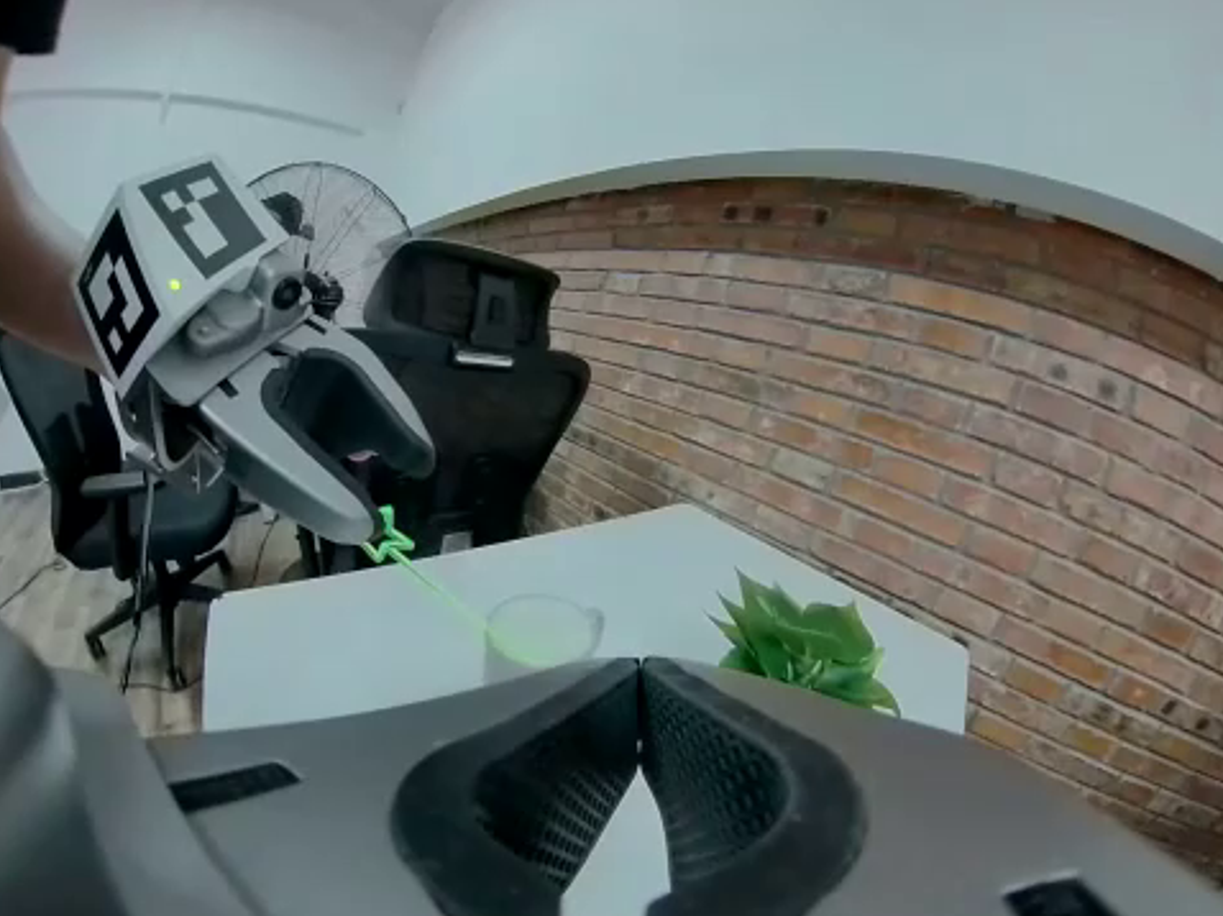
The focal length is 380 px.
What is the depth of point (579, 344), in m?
1.03
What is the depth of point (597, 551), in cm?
57.9
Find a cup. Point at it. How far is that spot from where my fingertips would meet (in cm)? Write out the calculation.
Where the fingertips would meet: at (615, 657), depth ≈ 10.7 cm
Cup: at (546, 635), depth ≈ 27.4 cm
Forward = object depth - fingertip depth = 27.4 - 10.7 = 16.7 cm
Right of the fingertips ≈ -6.3 cm
Down from the fingertips ≈ 6.7 cm
Total distance = √(forward² + right² + down²) = √(16.7² + (-6.3)² + 6.7²) = 19.1 cm
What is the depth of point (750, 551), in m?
0.69
